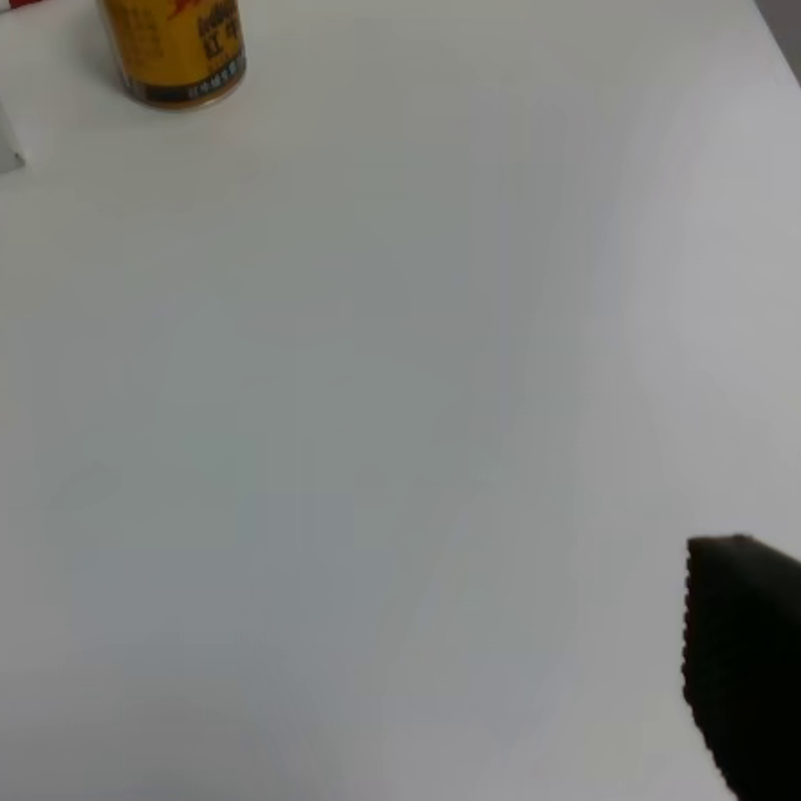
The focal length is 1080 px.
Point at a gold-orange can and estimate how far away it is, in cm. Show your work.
Position in the image: (168, 35)
Edges: (110, 39), (242, 39)
Size in the image = 242 − 110 = 132 px
Physical size ≈ 6.6 cm
Distance from the camera = focal length × physical size / size in the image = 1080 × 6.6 / 132 = 54.0 cm
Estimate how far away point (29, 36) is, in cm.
61.2
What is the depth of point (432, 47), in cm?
58.4
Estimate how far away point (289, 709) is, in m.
0.361
